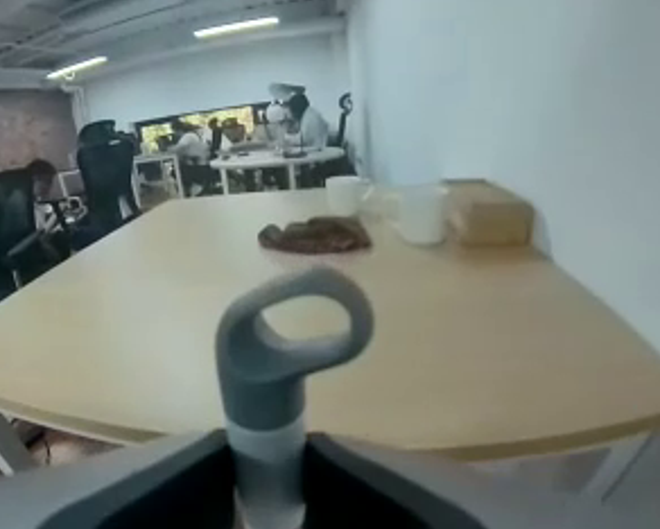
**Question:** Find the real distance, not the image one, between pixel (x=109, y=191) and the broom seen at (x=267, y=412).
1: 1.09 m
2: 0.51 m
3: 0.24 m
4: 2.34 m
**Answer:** 4

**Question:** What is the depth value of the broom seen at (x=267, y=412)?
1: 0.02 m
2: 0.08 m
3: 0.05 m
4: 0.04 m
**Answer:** 2

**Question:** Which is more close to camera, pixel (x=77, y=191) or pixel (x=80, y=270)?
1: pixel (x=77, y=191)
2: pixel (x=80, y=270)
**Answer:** 2

